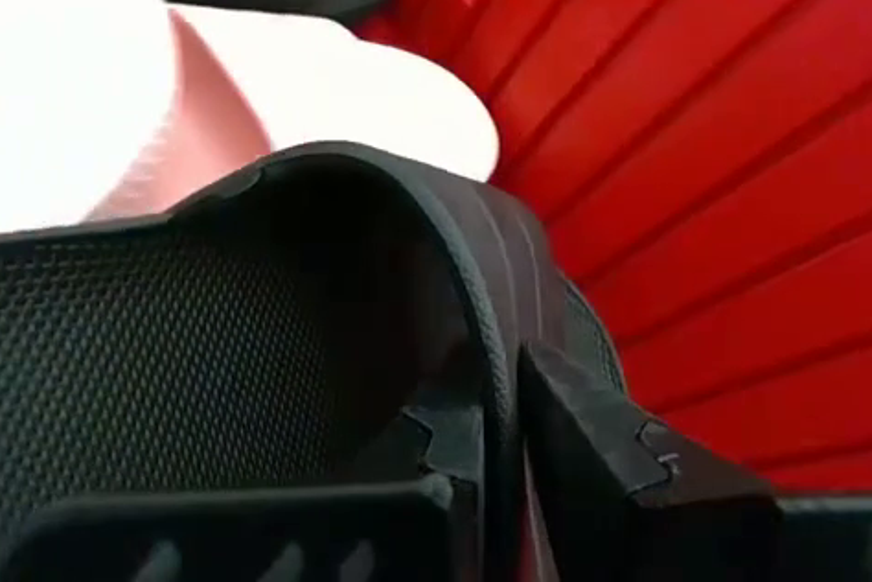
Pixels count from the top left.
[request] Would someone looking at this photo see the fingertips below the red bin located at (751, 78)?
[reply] Yes.
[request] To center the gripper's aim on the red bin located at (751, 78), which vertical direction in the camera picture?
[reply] Up.
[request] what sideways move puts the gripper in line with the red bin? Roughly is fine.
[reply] Right: 3 inches.
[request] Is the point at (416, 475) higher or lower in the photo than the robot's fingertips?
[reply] Lower.
